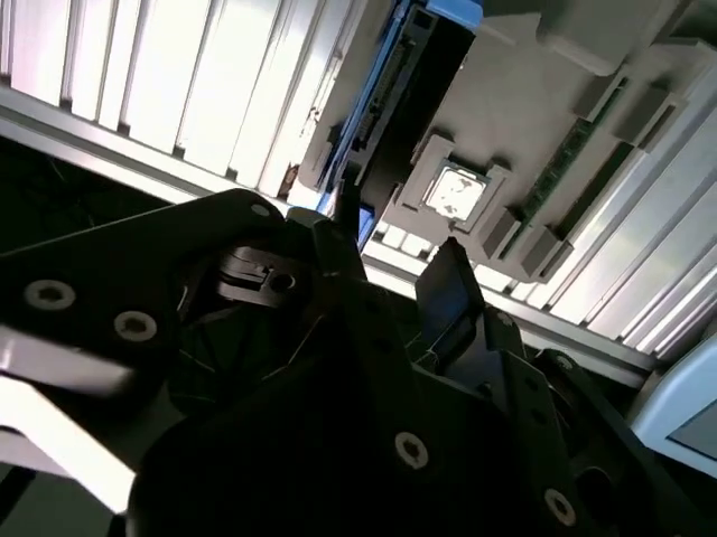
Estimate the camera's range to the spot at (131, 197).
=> About 47.7 inches
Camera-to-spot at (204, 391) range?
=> About 60.1 inches
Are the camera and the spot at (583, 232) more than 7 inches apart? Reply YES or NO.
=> YES
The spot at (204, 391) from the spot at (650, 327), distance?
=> About 56.6 inches
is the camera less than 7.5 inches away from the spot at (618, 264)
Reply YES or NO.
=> NO
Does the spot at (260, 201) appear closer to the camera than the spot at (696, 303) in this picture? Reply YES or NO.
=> YES
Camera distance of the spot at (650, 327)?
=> About 15.1 inches
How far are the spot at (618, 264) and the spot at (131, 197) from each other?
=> About 47.6 inches
